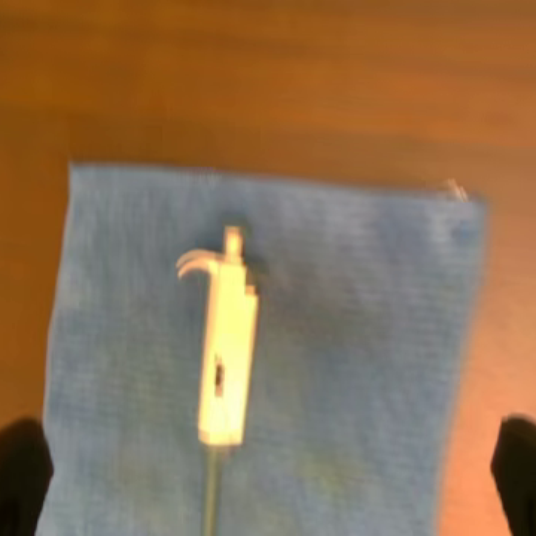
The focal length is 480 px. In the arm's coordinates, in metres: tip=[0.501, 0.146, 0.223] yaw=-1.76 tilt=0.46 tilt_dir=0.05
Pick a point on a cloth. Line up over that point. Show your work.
Cloth: pixel (364, 255)
Spot straight below the gripper: (322, 317)
Error right in the image ≈ 0.027 m
Error up in the image ≈ 0.042 m
Image right, in the arm's axes = (cos(yaw), sin(yaw)) = (cos(-1.76), sin(-1.76)) = (-0.188, -0.982)
Image up, in the arm's axes = (-sin(yaw), cos(yaw)) = (0.982, -0.188)
Move = error right · image right + error up · image up = 0.027 · (-0.188, -0.982) + 0.042 · (0.982, -0.188) = (0.036, -0.034) m
Target = tip + move = (0.501, 0.146) + (0.036, -0.034) = (0.537, 0.112) m
Distance to move = √(0.036² + (-0.034)²) = 0.050 m
Already lined up (within 0.02 m)? 0.050 ≥ 0.02, so no
